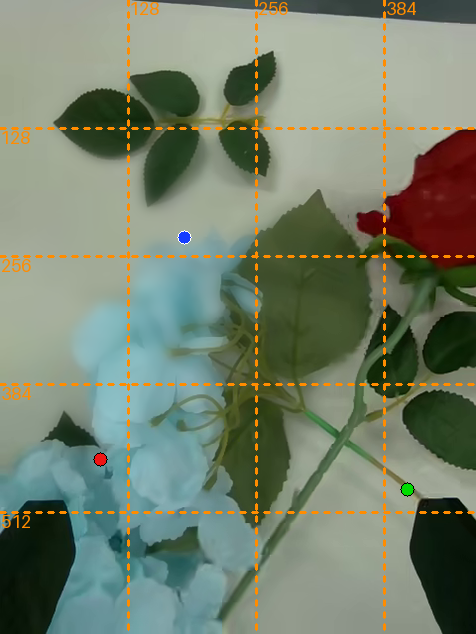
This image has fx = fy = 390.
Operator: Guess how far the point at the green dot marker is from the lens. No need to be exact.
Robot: about 23 centimetres
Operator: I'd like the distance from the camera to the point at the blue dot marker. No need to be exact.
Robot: about 26 centimetres
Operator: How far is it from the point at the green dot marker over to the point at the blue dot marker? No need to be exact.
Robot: about 21 centimetres
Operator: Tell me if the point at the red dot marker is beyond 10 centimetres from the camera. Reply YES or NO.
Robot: YES
